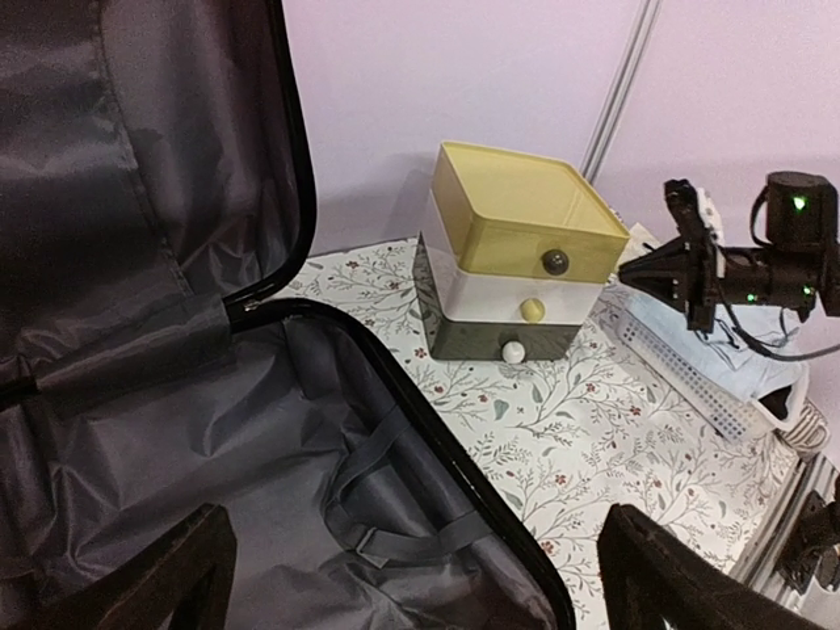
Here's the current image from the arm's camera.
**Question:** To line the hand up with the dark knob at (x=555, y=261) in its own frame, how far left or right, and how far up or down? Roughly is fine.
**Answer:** It's 15 centimeters right and 7 centimeters down.

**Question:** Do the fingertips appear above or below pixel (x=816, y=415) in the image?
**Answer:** In the image, the fingertips are below pixel (x=816, y=415).

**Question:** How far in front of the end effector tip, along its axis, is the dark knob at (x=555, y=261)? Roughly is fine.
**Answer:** 38 centimeters ahead.

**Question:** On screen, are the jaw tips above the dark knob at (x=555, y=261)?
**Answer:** No.

